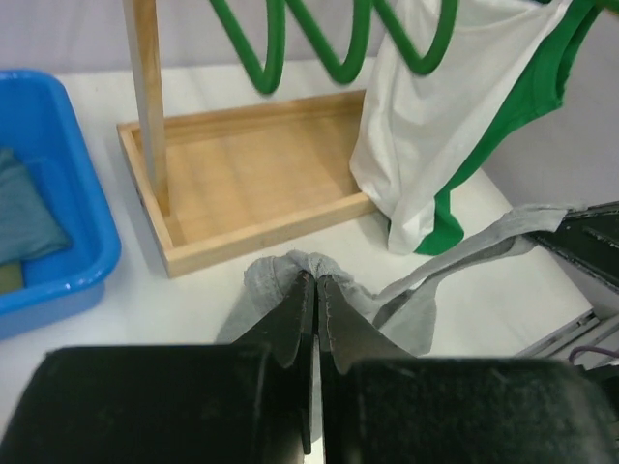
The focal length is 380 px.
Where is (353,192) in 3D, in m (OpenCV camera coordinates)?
(0.067, -0.068, 0.648)

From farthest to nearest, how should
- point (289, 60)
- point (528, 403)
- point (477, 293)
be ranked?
point (289, 60), point (477, 293), point (528, 403)

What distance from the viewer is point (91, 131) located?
1.901ft

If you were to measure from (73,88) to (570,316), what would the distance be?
0.917 m

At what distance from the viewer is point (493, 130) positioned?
0.505m

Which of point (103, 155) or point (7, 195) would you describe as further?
point (103, 155)

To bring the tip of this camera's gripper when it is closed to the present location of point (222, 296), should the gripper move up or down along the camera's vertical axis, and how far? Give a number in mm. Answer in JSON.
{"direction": "down", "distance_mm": 64}

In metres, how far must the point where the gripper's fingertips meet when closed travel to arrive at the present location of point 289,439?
0.090

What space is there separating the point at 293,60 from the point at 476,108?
49.1 cm

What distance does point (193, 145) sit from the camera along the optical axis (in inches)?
24.02

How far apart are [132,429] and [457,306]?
2.005 feet

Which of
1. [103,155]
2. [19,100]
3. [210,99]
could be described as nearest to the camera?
[19,100]

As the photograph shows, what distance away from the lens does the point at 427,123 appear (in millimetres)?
532

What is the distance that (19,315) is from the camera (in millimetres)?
363

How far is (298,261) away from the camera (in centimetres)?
14.8

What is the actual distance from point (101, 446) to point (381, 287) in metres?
0.554

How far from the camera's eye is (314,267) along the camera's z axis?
14.0 cm

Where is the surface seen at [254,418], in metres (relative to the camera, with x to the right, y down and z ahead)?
(-0.005, 0.017, 0.034)

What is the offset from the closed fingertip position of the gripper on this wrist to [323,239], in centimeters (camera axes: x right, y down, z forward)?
(1.3, -0.9, 43.7)

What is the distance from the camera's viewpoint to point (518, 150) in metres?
0.738

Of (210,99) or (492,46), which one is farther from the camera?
(210,99)

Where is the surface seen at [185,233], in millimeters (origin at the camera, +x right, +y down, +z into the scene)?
(-180, 1, 524)

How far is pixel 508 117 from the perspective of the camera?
48.9cm

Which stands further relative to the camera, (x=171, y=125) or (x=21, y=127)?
(x=171, y=125)

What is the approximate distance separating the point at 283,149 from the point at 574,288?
0.579 meters

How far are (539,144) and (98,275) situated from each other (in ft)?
2.444

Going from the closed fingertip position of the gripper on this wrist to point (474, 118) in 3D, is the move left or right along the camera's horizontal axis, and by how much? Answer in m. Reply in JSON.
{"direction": "right", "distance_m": 0.197}
